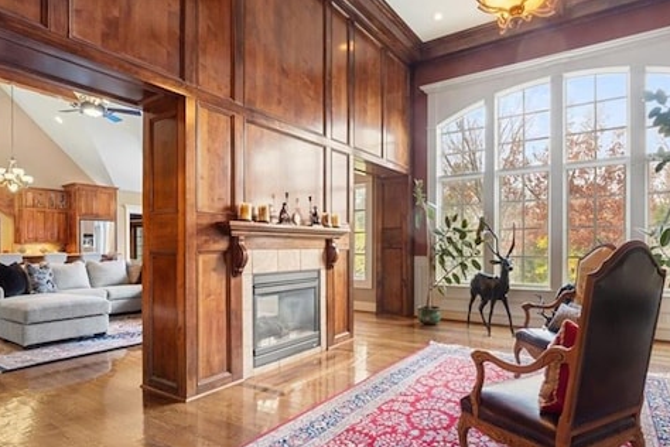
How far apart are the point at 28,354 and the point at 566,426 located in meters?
5.24

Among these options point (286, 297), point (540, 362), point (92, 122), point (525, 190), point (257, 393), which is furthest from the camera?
point (92, 122)

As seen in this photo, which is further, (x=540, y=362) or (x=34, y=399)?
(x=34, y=399)

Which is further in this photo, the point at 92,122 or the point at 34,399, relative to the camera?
the point at 92,122

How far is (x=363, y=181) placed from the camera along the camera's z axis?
7.39 metres

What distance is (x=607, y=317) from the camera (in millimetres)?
1408

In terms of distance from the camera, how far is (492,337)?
15.8ft

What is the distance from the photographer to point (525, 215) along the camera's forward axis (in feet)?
18.1

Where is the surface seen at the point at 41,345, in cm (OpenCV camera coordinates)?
(-339, 144, 484)

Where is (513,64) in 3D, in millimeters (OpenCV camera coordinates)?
(2586, -2273, 5675)

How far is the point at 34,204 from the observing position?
11.1 metres

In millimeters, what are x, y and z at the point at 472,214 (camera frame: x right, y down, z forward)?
(2144, -134, 5996)

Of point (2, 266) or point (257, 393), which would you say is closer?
point (257, 393)

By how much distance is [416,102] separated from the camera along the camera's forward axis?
6.60m

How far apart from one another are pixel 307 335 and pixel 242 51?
2.80 m

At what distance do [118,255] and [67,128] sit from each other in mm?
3578

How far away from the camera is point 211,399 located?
10.0ft

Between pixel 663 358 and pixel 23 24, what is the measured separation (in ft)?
19.0

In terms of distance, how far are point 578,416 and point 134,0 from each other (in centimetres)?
353

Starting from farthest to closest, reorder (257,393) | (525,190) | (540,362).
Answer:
(525,190)
(257,393)
(540,362)

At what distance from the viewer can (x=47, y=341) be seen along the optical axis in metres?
4.86

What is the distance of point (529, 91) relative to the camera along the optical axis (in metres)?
5.68

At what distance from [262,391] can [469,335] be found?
2894 mm
